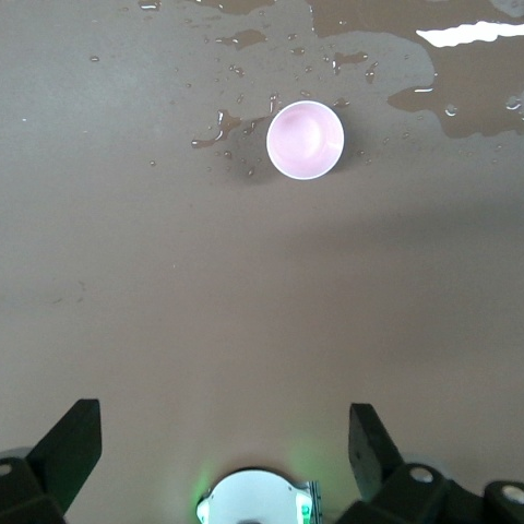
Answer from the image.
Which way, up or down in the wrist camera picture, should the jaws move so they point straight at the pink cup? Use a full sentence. In my own camera frame, to point at the pink cup I have to go up.
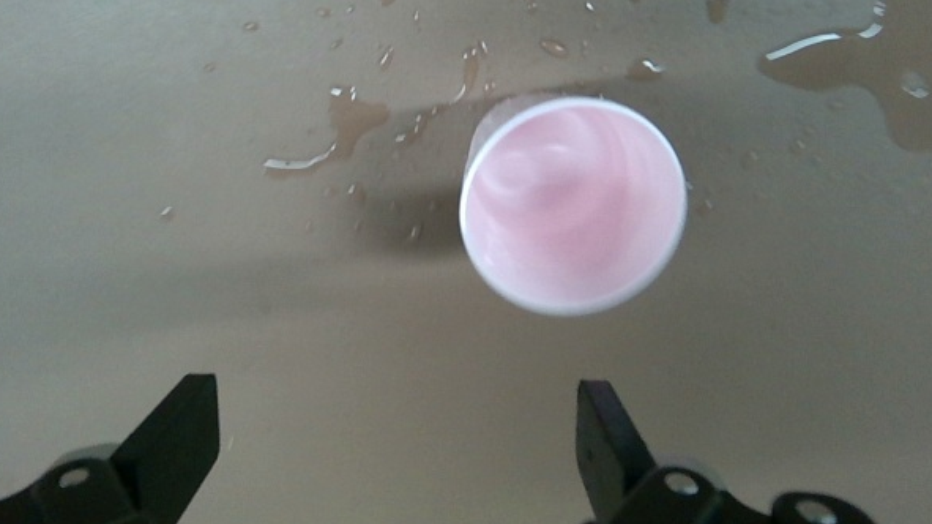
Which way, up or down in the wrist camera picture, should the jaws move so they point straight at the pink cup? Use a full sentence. In my own camera frame, to point at the pink cup I have to go up.
